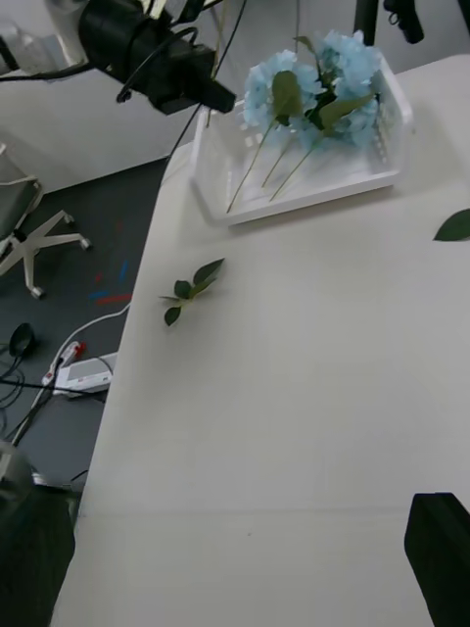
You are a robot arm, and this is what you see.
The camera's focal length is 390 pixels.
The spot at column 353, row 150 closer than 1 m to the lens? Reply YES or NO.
YES
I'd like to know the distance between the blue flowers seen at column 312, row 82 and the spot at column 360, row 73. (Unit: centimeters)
8.0 cm
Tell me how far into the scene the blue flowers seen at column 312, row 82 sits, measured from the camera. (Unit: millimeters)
664 mm
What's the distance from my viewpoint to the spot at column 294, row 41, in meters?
1.842 m
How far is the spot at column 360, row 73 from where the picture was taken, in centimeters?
62.8 cm
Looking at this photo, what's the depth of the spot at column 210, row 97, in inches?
18.9 in
